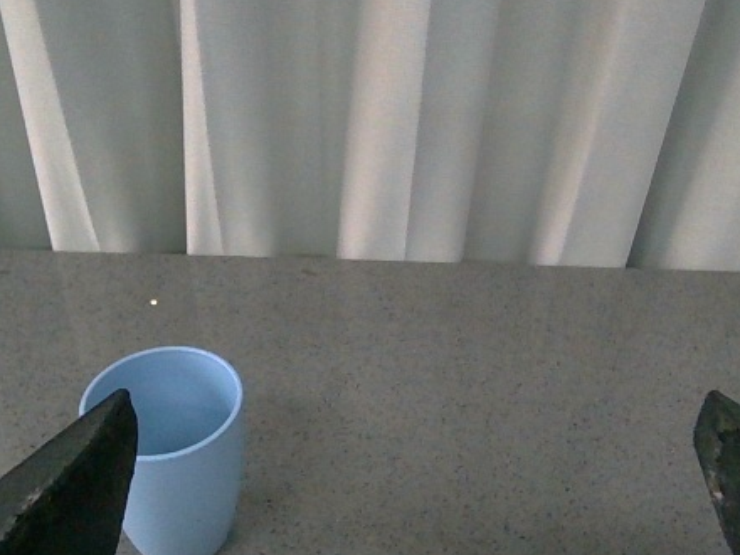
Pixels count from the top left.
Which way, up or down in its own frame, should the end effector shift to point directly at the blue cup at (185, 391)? Down.
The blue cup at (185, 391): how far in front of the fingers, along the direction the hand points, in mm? Roughly 212 millimetres.
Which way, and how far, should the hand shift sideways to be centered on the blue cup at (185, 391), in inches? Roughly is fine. Left by 4 inches.
